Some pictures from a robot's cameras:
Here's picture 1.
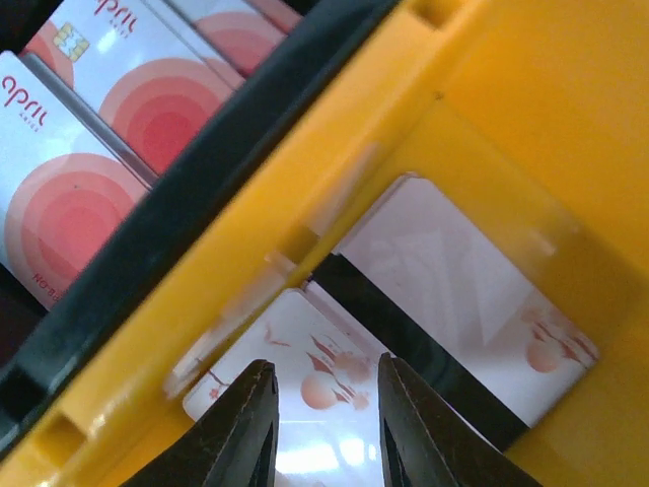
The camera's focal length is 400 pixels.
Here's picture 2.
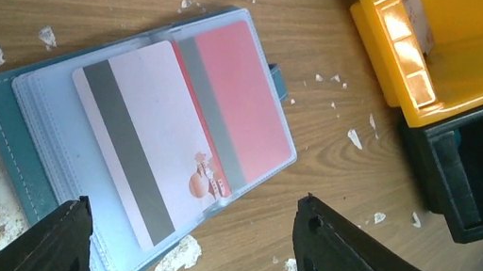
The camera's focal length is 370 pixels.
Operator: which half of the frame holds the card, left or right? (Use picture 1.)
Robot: Left
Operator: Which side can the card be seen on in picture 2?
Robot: Left
